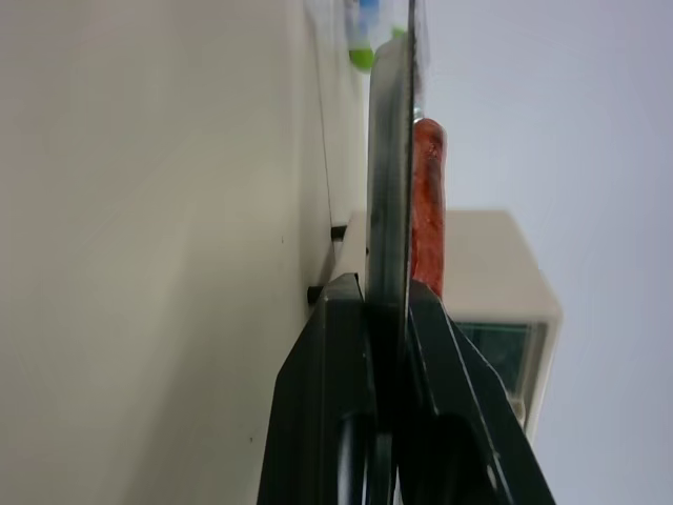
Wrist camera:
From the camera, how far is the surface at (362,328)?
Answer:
0.067 m
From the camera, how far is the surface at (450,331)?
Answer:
0.067 m
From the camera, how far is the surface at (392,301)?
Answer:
0.065 m
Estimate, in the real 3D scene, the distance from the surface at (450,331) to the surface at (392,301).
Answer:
0.011 m
